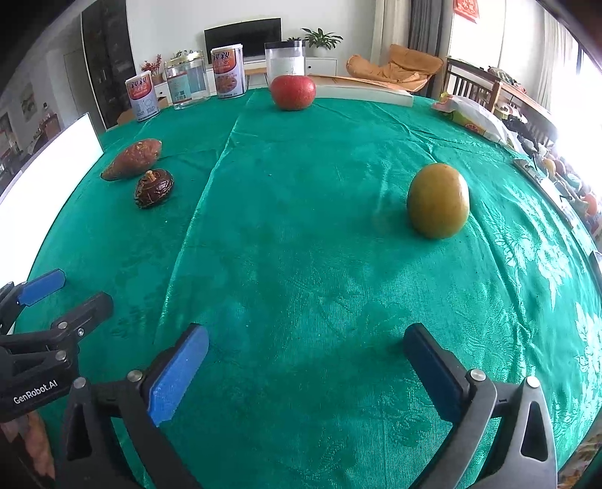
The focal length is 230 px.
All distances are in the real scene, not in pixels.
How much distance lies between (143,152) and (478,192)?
366mm

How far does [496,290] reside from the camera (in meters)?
0.122

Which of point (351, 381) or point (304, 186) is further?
point (304, 186)

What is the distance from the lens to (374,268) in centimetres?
13.5

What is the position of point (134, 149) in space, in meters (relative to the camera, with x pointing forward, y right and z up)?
(0.184, -0.189, 0.121)

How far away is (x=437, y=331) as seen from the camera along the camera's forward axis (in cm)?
11.0

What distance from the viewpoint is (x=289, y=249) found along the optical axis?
0.144 m

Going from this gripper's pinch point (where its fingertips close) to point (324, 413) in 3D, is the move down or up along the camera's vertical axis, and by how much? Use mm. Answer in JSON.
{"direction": "down", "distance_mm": 34}

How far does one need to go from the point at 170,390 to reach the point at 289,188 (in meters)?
0.160

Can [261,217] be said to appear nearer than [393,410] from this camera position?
No

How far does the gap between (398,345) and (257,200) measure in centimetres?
13.9

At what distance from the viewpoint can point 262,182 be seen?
0.186 meters

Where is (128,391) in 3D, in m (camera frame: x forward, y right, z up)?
(0.051, -0.058, -0.044)

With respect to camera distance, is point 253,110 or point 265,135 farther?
point 253,110

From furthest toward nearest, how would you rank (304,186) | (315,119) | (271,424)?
(315,119), (304,186), (271,424)

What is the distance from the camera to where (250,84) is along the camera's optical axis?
6.497 ft

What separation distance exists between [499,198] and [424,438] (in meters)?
0.250

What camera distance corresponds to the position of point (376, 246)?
145 millimetres

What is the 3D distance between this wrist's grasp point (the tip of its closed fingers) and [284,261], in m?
0.039

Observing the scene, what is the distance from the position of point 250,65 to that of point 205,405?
2855 millimetres

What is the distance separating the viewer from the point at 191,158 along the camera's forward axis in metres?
0.220

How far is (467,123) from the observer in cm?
30.0

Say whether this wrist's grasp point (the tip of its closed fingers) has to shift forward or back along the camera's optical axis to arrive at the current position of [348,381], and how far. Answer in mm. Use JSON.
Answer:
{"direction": "back", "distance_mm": 31}

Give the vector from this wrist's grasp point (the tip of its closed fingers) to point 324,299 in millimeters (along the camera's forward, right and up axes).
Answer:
(-5, 10, 15)

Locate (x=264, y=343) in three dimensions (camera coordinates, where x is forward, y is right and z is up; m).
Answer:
(0.109, -0.020, -0.043)

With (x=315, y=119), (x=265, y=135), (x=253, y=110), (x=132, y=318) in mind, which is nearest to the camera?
(x=132, y=318)
